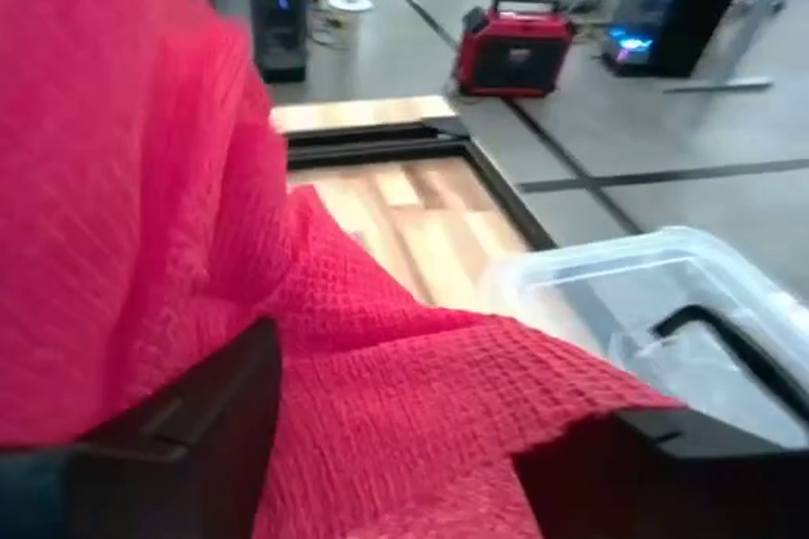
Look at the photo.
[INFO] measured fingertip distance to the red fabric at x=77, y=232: 6 cm.
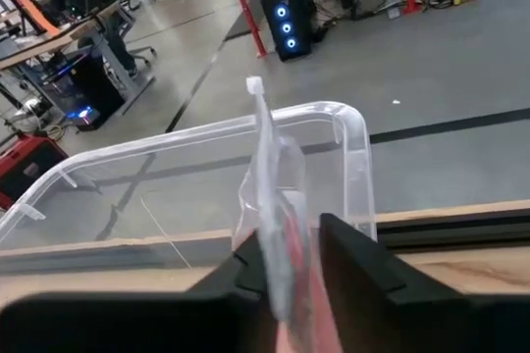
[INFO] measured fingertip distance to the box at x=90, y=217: 25 cm.
